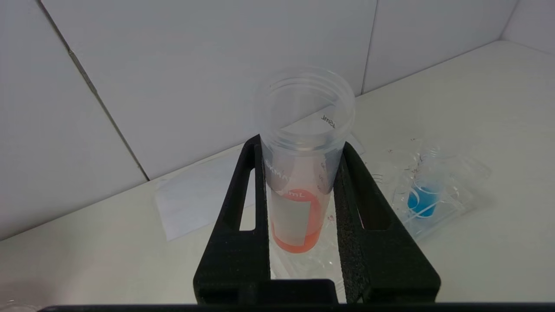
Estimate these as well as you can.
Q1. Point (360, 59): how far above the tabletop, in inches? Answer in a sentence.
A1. Measured up from the tabletop, point (360, 59) is at 2.8 in.

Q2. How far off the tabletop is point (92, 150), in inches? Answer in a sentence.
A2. Point (92, 150) is 3.2 in above the tabletop.

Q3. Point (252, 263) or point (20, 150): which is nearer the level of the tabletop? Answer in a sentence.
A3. The one that's lower is point (20, 150).

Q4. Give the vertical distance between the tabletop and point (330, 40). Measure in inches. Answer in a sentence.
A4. Relative to the tabletop, the height of point (330, 40) is 4.9 in.

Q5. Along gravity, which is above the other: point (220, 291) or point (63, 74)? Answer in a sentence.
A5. The one that's higher is point (220, 291).

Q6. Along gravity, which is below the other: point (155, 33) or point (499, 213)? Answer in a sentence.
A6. Of point (155, 33) and point (499, 213), point (499, 213) is lower.

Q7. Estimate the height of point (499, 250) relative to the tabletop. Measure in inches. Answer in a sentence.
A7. Point (499, 250) is 0.0 in above the tabletop.

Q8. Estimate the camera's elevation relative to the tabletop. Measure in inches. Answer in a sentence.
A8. The lens's height over the tabletop is 12.1 in.

